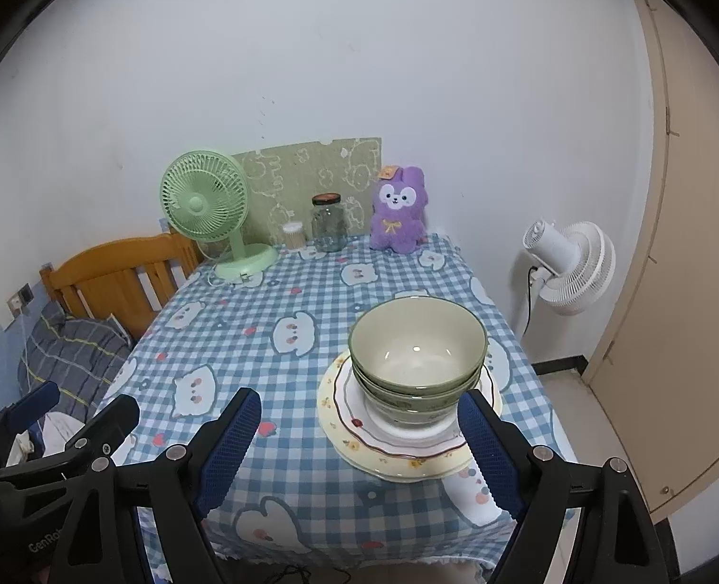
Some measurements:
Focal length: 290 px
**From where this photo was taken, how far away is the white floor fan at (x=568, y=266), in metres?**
I'd say 0.635 m.

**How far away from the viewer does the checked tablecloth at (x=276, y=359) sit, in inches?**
16.3 in, roughly.

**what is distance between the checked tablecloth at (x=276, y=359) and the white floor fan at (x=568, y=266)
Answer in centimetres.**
My estimate is 73.5 cm.

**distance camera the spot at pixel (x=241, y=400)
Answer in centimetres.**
9.5 cm from the camera.

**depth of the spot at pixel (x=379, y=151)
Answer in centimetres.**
Around 69.0 cm.

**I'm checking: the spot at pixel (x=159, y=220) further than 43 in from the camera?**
No

